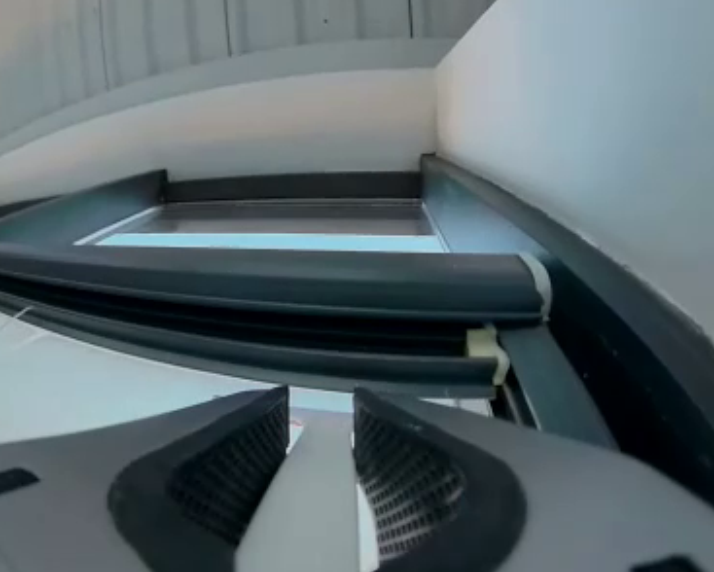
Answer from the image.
**Which is nearer to us in this shot, the surface at (500, 230) or the surface at (358, 296)?**
surface at (358, 296)

**Estimate the extra distance from the camera to the surface at (236, 201) compared with the surface at (335, 323). Give it in millimeters. Just the number.**
689

**Range to the surface at (82, 310), in millimeters? Just the number.**
180

